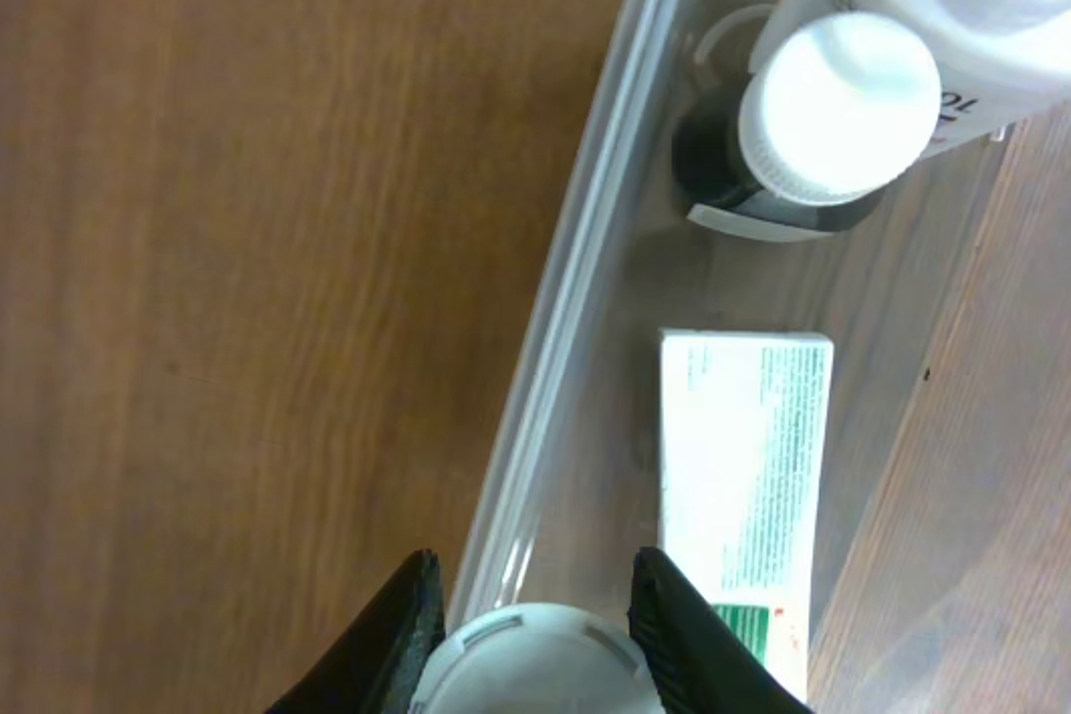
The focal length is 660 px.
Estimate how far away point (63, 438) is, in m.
0.275
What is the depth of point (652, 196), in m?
0.226
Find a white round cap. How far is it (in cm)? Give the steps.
Position in the image: (840, 105)
Endpoints: (783, 46), (897, 174)
Size in the image = √((897 - 783)² + (174 - 46)²) = 171 px
True size ≈ 2.9 cm
Depth = focal length × true size / size in the image = 660 × 2.9 / 171 = 11.2 cm
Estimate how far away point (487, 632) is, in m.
0.084
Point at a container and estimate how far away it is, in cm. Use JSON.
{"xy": [648, 273], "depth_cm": 23.0}
